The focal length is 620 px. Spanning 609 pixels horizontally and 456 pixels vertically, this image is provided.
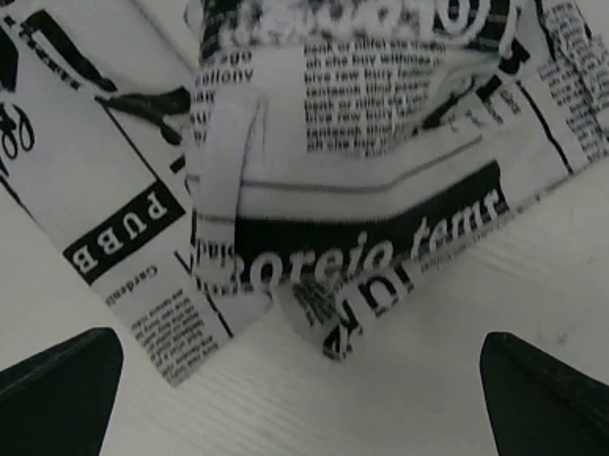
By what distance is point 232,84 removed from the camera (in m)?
0.174

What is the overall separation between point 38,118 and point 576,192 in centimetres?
23.0

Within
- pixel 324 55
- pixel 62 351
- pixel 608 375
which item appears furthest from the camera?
pixel 608 375

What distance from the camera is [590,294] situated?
244 millimetres

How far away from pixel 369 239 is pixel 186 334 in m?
0.109

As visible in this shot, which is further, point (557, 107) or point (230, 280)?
point (557, 107)

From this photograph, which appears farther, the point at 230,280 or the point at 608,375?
the point at 608,375

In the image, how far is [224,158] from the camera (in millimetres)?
175

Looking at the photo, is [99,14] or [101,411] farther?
[99,14]

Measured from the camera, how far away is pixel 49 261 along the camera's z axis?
0.272 meters

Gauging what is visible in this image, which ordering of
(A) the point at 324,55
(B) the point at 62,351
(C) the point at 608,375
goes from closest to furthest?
(B) the point at 62,351
(A) the point at 324,55
(C) the point at 608,375

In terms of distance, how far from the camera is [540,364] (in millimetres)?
114

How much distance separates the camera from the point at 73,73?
0.272 m

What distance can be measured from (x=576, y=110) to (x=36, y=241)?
23.5 centimetres

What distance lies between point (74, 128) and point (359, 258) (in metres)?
0.150

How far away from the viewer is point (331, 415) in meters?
0.255

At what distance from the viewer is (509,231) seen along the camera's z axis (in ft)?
0.815

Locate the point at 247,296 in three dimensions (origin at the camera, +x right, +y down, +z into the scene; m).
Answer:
(-0.024, 0.029, 0.261)

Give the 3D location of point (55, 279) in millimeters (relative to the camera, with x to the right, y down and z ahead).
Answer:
(-109, 23, 272)

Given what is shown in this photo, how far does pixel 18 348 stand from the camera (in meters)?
0.274

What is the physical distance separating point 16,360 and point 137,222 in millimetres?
84

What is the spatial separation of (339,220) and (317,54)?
0.048 meters

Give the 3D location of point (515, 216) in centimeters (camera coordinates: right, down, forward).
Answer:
(8.6, -0.5, 24.8)
